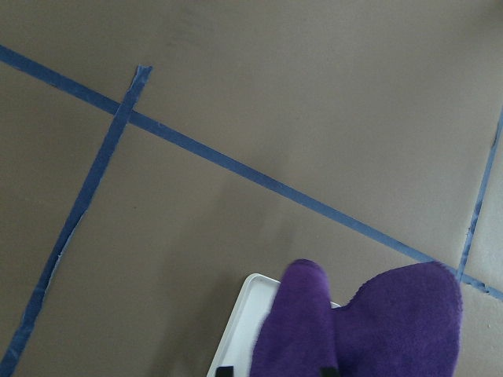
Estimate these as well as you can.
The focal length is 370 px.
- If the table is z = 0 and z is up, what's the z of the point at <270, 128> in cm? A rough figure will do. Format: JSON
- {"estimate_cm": 0}
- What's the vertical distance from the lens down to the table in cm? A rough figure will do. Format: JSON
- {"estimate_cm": 29}
